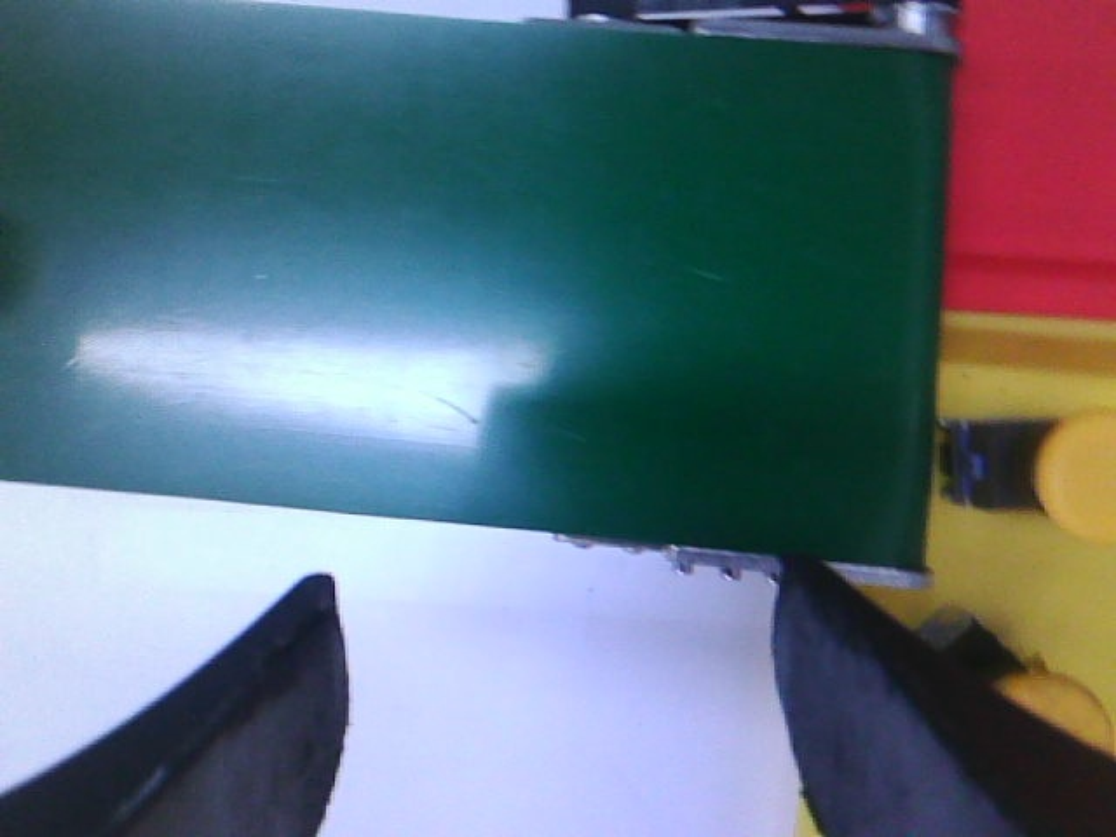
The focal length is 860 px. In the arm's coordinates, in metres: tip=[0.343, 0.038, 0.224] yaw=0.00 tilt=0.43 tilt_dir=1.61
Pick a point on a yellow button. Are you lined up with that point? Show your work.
Yellow button: pixel (1075, 466)
Where the gripper would land: (579, 539)
Error right in the picture ~ 0.141 m
Error up in the picture ~ 0.019 m
Picture right, in the arm's axes = (cos(yaw), sin(yaw)) = (cos(0.00), sin(0.00)) = (1.000, 0.000)
Picture up, in the arm's axes = (-sin(yaw), cos(yaw)) = (0.000, 1.000)
Move = error right * picture right + error up * picture up = 0.141 * (1.000, 0.000) + 0.019 * (0.000, 1.000) = (0.141, 0.019) m
Target = tip + move = (0.343, 0.038) + (0.141, 0.019) = (0.484, 0.057) m
Length of the move = sqrt(0.141**2 + 0.019**2) = 0.142 m
Lined up (within 0.02 m)? 0.142 >= 0.02, so no
